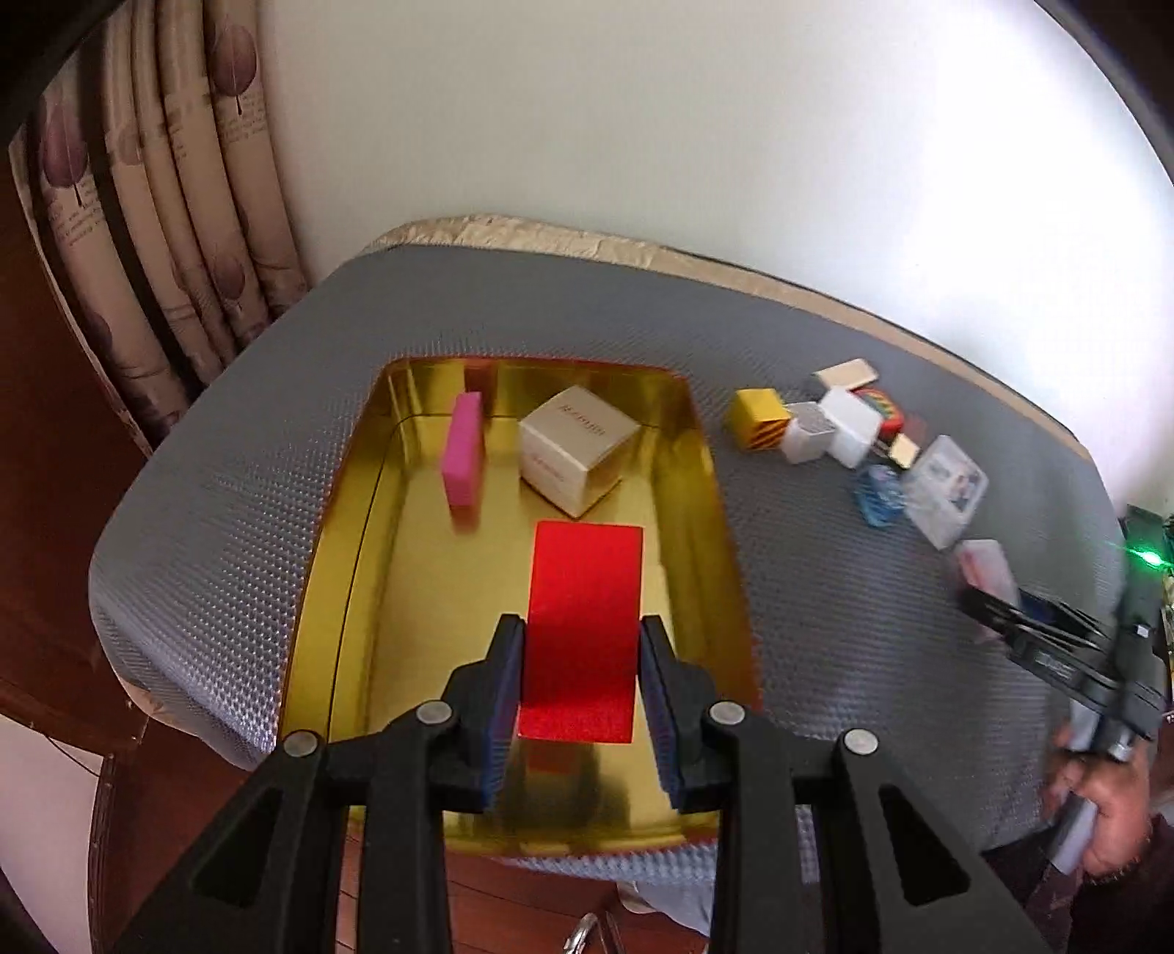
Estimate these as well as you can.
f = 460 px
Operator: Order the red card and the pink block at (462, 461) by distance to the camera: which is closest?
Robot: The red card
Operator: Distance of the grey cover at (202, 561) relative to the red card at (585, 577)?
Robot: 25.5 cm
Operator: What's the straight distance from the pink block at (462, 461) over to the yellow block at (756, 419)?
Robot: 17.5 cm
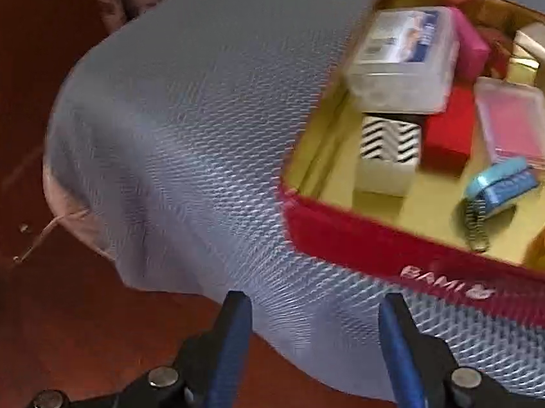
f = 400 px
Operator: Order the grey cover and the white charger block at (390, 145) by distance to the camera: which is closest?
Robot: The white charger block
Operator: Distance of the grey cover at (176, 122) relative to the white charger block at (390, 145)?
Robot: 15.6 cm
